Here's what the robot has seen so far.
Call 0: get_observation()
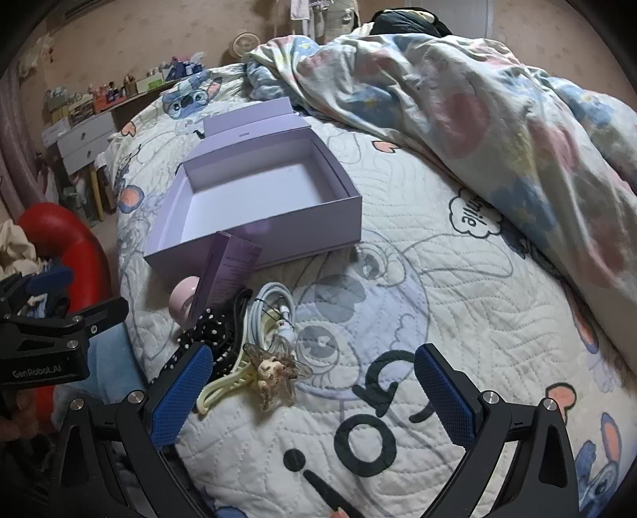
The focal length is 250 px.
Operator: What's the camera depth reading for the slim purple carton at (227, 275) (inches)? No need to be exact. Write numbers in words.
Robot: seven inches
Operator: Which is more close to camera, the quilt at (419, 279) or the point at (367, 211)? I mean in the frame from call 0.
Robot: the quilt at (419, 279)
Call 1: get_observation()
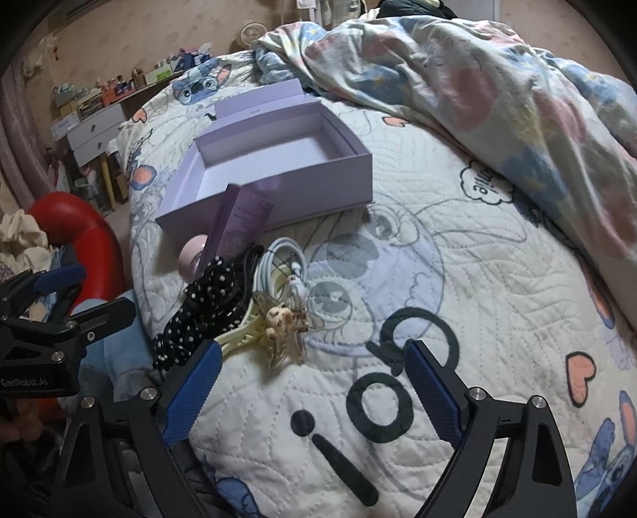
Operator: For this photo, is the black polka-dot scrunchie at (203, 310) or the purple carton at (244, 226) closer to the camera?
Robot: the black polka-dot scrunchie
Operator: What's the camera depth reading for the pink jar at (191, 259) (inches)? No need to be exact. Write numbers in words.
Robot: seven inches
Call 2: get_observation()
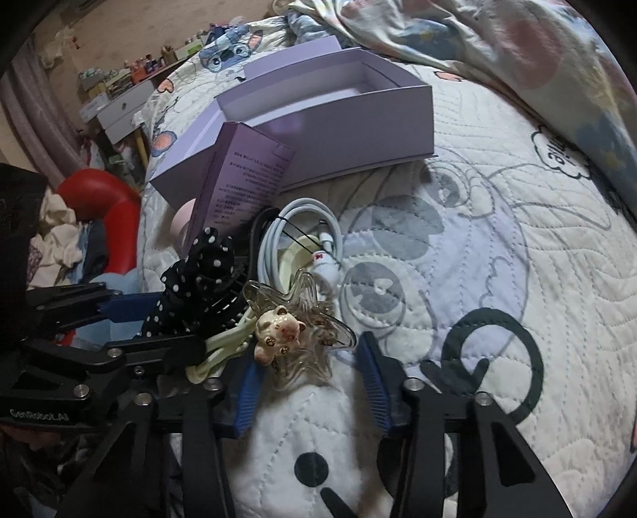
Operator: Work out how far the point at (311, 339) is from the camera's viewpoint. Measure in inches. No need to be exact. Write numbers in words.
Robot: four inches
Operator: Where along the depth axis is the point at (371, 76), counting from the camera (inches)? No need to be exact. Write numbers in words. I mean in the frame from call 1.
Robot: sixteen inches
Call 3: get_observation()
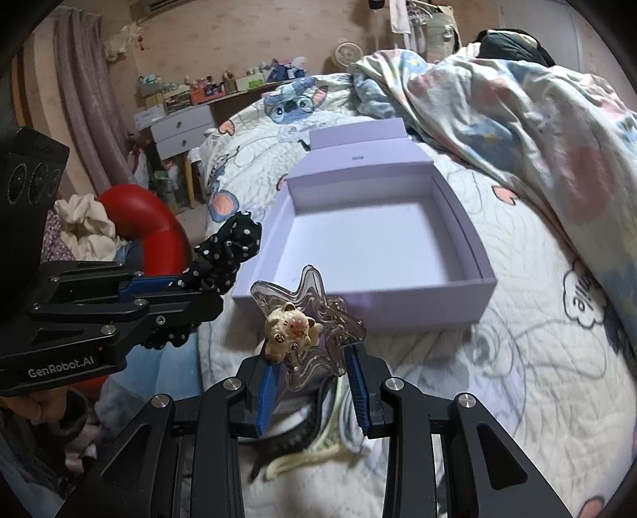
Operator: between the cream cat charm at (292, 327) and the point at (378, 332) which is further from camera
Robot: the point at (378, 332)
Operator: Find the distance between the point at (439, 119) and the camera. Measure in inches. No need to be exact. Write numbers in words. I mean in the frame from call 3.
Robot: seventeen inches
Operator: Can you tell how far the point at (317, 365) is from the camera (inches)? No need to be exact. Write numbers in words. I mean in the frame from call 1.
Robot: seven inches
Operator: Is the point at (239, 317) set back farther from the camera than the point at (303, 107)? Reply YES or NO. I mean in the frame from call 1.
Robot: NO
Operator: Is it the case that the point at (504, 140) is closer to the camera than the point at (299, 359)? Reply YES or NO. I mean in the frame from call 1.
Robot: NO
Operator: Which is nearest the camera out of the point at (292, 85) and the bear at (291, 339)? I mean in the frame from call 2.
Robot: the bear at (291, 339)
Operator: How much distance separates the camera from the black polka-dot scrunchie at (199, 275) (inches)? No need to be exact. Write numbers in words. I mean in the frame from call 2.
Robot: four inches
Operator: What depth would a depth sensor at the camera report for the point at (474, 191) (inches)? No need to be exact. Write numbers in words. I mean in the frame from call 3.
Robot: twelve inches
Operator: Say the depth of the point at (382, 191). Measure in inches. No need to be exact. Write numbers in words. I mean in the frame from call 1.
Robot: eleven inches
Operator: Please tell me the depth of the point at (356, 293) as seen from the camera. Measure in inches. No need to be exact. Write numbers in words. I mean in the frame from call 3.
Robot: seven inches
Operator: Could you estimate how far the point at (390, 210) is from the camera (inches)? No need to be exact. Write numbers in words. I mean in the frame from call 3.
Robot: thirteen inches
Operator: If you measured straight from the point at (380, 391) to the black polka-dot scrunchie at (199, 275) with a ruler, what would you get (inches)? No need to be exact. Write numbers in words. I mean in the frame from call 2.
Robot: four inches
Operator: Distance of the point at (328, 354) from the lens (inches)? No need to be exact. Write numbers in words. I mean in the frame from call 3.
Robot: four inches
